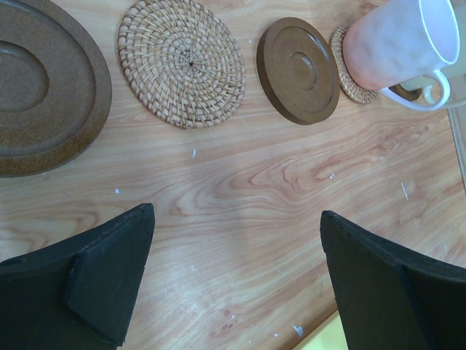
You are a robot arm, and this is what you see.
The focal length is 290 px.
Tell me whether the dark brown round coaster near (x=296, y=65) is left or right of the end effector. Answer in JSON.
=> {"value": "right"}
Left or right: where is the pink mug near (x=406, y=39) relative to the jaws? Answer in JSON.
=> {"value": "right"}
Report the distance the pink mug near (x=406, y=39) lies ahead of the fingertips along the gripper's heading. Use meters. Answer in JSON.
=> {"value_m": 0.199}
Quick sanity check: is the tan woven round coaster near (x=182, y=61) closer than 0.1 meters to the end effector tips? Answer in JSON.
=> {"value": false}
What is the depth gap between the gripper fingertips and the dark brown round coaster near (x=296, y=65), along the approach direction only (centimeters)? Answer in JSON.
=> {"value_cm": 19.3}
